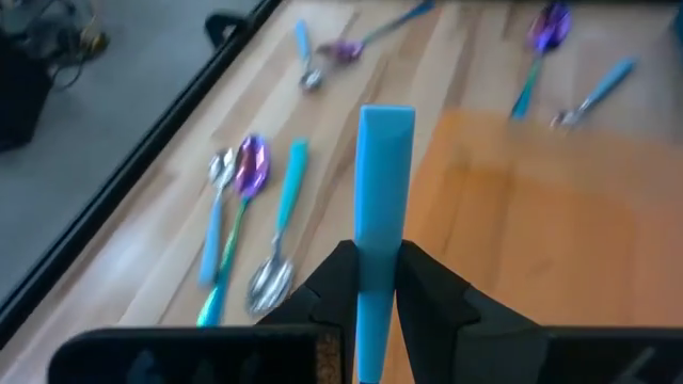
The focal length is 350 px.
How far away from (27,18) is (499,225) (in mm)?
3701

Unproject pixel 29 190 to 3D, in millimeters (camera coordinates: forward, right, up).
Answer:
(1773, -1634, 27)

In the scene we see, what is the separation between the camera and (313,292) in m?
0.071

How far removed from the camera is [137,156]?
422mm

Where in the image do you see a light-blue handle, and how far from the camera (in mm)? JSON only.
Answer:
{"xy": [385, 160], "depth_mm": 86}

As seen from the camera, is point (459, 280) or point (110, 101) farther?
point (110, 101)

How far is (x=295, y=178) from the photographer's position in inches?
14.62

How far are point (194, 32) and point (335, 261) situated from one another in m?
2.745

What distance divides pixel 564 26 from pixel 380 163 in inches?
18.28

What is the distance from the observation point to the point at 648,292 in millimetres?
260

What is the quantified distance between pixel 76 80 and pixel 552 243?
2897mm

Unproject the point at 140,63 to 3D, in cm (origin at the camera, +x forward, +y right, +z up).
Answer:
(225.9, -134.6, 87.2)

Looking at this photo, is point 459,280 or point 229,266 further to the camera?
point 229,266

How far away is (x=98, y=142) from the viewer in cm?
189.2

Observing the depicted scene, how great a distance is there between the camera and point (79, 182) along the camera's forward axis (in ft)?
5.712

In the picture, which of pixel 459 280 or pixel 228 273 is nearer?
pixel 459 280

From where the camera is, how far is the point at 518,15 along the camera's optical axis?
46.5cm

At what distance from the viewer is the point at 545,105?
1.227 feet
